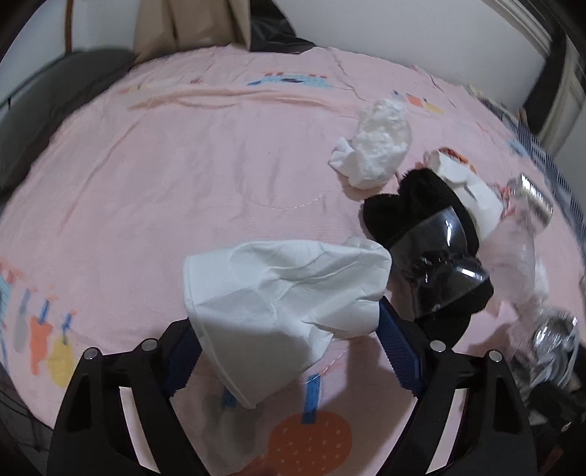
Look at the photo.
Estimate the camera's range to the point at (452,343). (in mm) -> Roughly 99mm.
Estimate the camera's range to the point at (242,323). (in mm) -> Roughly 83mm.
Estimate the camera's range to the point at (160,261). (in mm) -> Roughly 140mm.
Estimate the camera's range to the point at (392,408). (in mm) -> Roughly 97mm.
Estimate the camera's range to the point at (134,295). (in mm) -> Roughly 125mm.
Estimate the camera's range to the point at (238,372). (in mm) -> Roughly 79mm.
